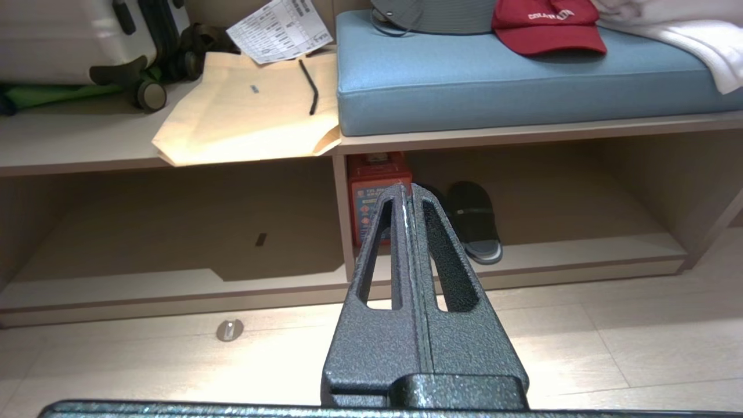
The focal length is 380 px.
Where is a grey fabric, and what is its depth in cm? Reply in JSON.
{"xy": [432, 16], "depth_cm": 71.7}
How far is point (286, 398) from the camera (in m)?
0.72
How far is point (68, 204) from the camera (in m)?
1.05
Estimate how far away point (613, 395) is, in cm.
71.5
